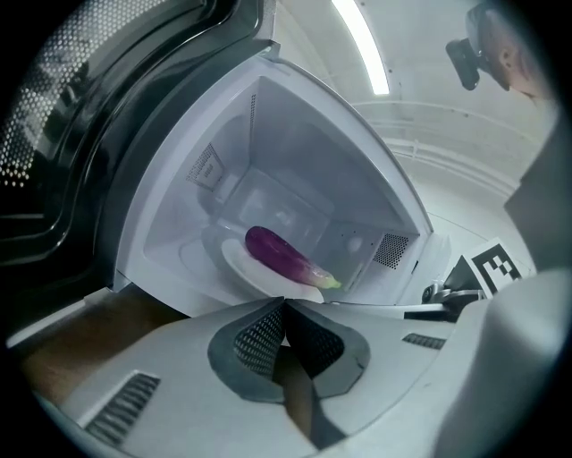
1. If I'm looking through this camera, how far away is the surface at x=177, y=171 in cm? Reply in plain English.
Approximately 7.4 centimetres.
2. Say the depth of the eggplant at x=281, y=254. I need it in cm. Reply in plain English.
Its depth is about 19.1 centimetres.
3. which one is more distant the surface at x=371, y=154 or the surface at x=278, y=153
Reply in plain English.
The surface at x=278, y=153 sits farther back.
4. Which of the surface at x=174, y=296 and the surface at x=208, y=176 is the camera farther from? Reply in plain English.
The surface at x=208, y=176 is further.
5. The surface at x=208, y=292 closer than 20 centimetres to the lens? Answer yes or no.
Yes.
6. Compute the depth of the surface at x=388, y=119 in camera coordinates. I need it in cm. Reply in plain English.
Depth: 155.6 centimetres.
